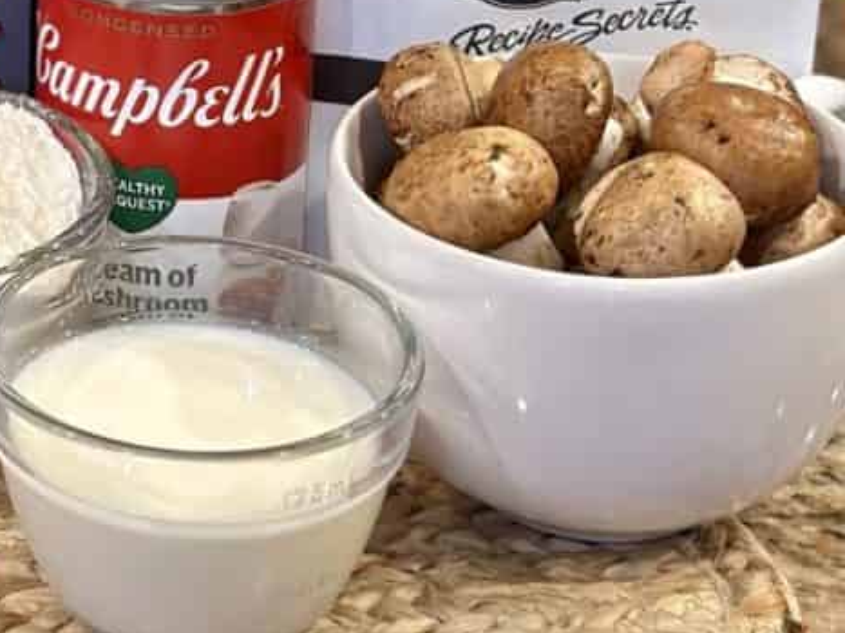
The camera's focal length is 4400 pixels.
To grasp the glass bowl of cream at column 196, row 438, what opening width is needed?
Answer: 0.097 m.
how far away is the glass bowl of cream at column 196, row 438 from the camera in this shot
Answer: 0.997 m.
